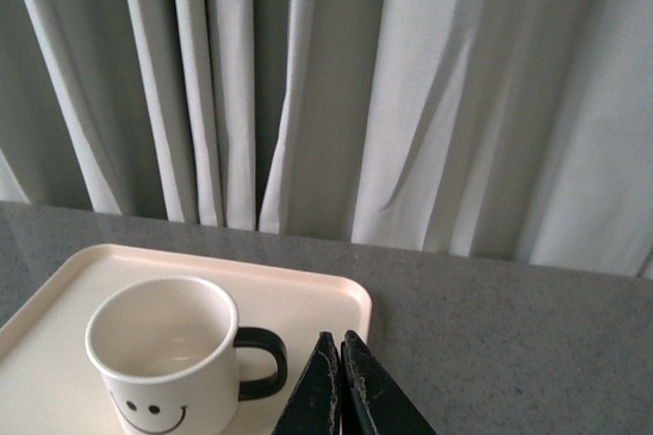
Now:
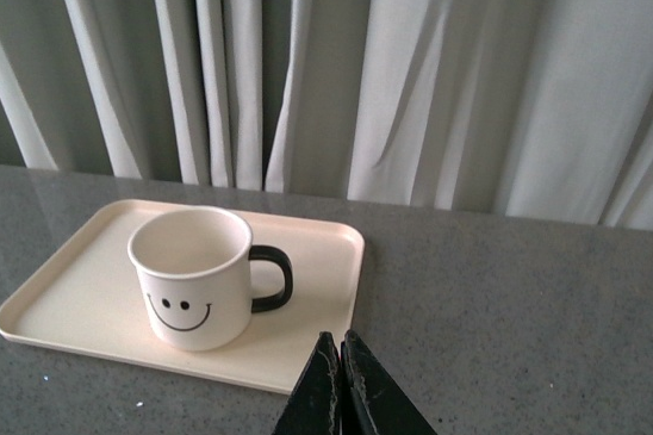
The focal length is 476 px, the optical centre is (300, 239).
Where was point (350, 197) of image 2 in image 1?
[355, 240]
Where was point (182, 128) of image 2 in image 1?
[166, 162]
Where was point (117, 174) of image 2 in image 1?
[95, 209]
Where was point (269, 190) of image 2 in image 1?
[264, 230]
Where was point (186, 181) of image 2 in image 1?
[171, 219]
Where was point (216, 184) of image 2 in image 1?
[204, 222]
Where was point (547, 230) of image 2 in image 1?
[579, 283]
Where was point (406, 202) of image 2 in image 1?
[419, 247]
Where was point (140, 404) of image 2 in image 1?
out of view
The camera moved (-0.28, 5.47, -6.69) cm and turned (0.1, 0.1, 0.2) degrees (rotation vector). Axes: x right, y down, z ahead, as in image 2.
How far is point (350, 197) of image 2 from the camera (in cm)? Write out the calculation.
Same point in image 1: (355, 240)
Lens distortion: small
Without the rotation = (355, 240) rotated by (-0.1, -0.1, -0.2) degrees = (354, 241)
Parallax in y = 241 - 197 = 44 px
Pixels from centre = 241 - 239 = 2 px
Depth = (focal length · move down - pixels from centre · move ahead) / parallax = (476 · 5.47 - 2 · (-6.69)) / 44 = (2603.72 - (-13.38)) / 44 = 2617.1 / 44 = 59.5 cm
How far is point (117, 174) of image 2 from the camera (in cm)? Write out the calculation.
Same point in image 1: (95, 209)
Lens distortion: small
Without the rotation = (95, 209) rotated by (-0.1, -0.1, -0.2) degrees = (94, 211)
Parallax in y = 211 - 174 = 37 px
Pixels from centre = 211 - 239 = -28 px
Depth = (focal length · move down - pixels from centre · move ahead) / parallax = (476 · 5.47 - (-28) · (-6.69)) / 37 = (2603.72 - 187.32) / 37 = 2416.4 / 37 = 65.3 cm
